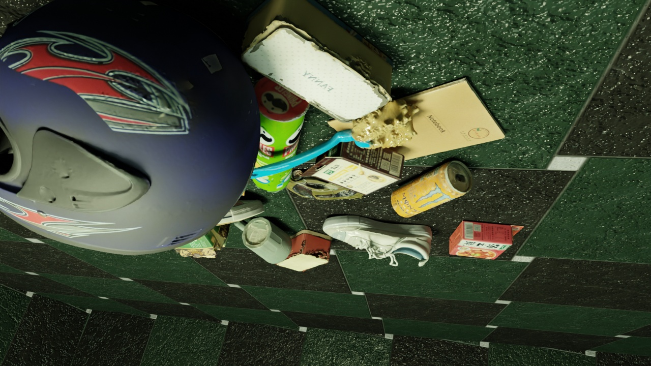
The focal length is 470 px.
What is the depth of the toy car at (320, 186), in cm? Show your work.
Edges: (293, 170), (360, 197)
Physical size across the view ~ 13.0 cm
Apparent size = sqrt((360 - 293)**2 + (197 - 170)**2) = 72 px
Distance from the camera = focal length * physical size / apparent size = 470 * 13.0 / 72 = 84.9 cm
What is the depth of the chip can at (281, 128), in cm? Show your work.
Edges: (276, 83), (274, 192)
Physical size across the view ~ 15.9 cm
Apparent size = sqrt((276 - 274)**2 + (192 - 83)**2) = 109 px
Distance from the camera = focal length * physical size / apparent size = 470 * 15.9 / 109 = 68.6 cm
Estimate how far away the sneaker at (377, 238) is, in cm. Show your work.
Edges: (323, 230), (430, 246)
Physical size across the view ~ 23.9 cm
Apparent size = sqrt((430 - 323)**2 + (246 - 230)**2) = 108 px
Distance from the camera = focal length * physical size / apparent size = 470 * 23.9 / 108 = 104.0 cm
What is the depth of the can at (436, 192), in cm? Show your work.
Edges: (391, 204), (470, 172)
Physical size across the view ~ 14.5 cm
Apparent size = sqrt((470 - 391)**2 + (204 - 172)**2) = 85 px
Distance from the camera = focal length * physical size / apparent size = 470 * 14.5 / 85 = 80.2 cm
